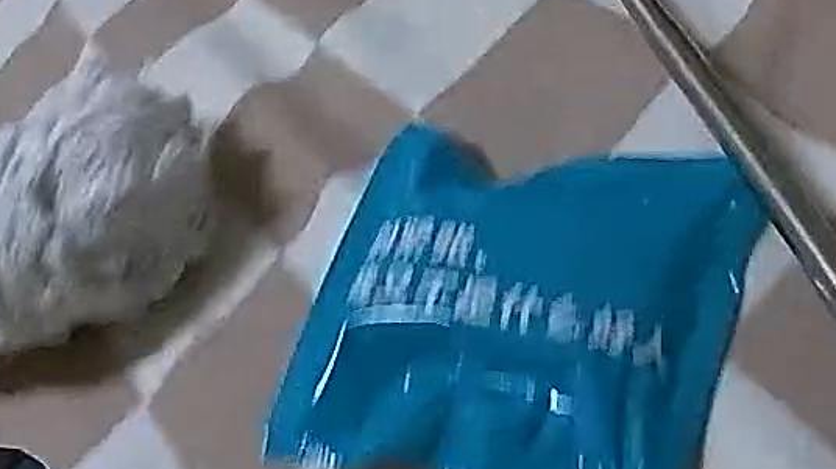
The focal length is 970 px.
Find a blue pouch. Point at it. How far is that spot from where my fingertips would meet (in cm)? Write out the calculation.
Where the fingertips would meet: at (479, 446), depth ≈ 12.9 cm
Blue pouch: at (518, 342), depth ≈ 13.2 cm
Forward = object depth - fingertip depth = 13.2 - 12.9 = 0.3 cm
Right of the fingertips ≈ 0.5 cm
Down from the fingertips ≈ -1.4 cm
Straight-line distance = √(forward² + right² + down²) = √(0.3² + 0.5² + (-1.4)²) = 1.5 cm
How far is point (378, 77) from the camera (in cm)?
19.7
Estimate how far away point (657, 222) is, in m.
0.143
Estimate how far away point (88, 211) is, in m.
0.166
